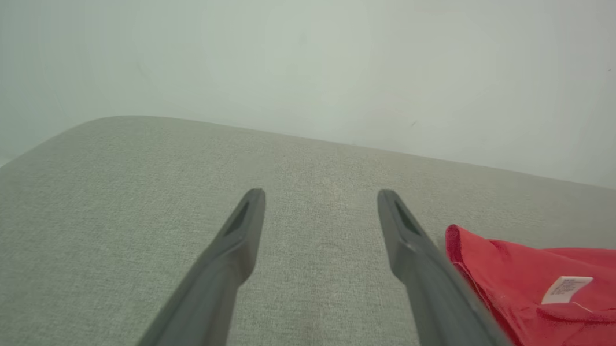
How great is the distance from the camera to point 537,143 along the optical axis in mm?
646

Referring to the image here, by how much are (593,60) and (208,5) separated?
2.552 ft

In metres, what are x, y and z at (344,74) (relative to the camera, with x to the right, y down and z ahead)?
(0.075, -0.200, 0.577)

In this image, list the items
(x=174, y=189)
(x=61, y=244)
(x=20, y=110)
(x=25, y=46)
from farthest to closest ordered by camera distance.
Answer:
(x=20, y=110) → (x=25, y=46) → (x=174, y=189) → (x=61, y=244)

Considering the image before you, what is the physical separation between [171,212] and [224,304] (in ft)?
0.679

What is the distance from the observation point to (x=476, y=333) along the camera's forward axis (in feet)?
0.188

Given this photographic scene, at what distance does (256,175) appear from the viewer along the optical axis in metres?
0.317

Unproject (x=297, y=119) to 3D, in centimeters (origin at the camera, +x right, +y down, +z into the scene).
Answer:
(-2.3, -11.7, 62.0)

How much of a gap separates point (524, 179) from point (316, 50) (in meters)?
0.433

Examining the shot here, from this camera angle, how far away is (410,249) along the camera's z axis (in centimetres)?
7.9

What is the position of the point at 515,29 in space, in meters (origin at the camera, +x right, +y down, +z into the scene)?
(0.400, -0.278, 0.535)

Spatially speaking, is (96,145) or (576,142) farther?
(576,142)

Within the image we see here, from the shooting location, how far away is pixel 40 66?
1.853 feet

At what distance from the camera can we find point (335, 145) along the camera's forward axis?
43.3 cm

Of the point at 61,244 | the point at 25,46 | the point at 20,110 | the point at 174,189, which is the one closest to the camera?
the point at 61,244

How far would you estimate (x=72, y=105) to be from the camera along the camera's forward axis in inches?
23.74

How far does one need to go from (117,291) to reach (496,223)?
1.198ft

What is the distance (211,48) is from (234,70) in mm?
57

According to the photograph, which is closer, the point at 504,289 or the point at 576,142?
the point at 504,289

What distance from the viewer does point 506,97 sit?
0.597 metres

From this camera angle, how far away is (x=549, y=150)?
25.77 inches

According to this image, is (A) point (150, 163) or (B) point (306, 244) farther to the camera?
(A) point (150, 163)

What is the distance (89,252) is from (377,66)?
54.7 centimetres
